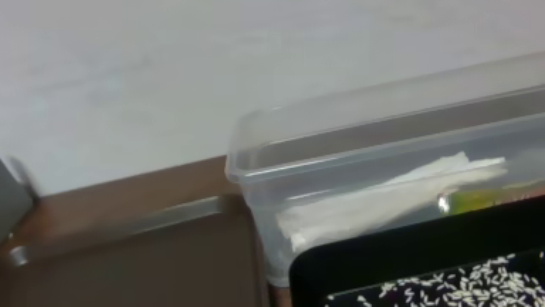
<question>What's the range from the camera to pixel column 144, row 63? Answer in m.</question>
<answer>I'd estimate 0.584 m.</answer>
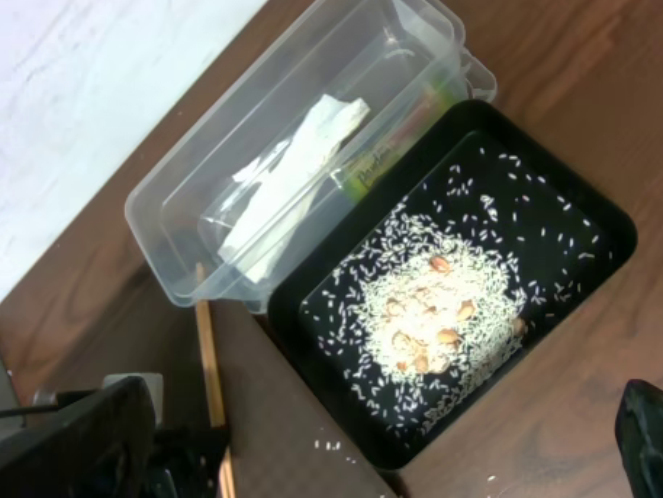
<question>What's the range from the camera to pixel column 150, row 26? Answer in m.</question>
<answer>I'd estimate 0.513 m.</answer>
